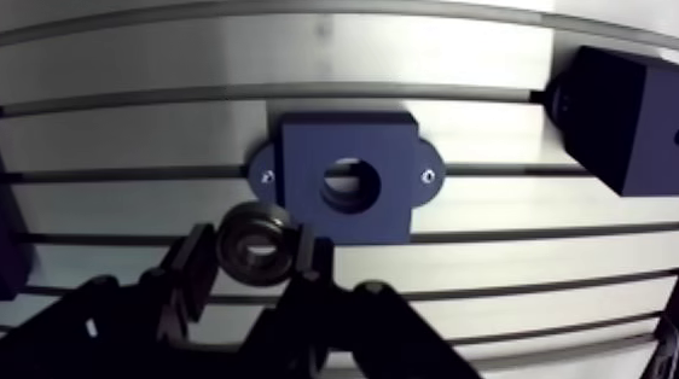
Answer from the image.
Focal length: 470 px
Please tell me whether the spot at <665, 104> or the spot at <283, 216> is farther from the camera. Answer: the spot at <665, 104>
i need the depth for the spot at <42, 136>
I need it in centimetres. Answer: about 26.3 centimetres
Which is nearer in depth, the spot at <67, 266> or the spot at <53, 86>? Answer: the spot at <53, 86>
depth of the spot at <372, 156>
I need it in centimetres. Answer: about 25.5 centimetres
Tell me the distance from the camera to the spot at <233, 156>. I need it in centimetres. Answer: about 27.6 centimetres
Determine the distance from the spot at <42, 136> to the spot at <67, 266>. I need it in centimetres. Answer: about 10.1 centimetres
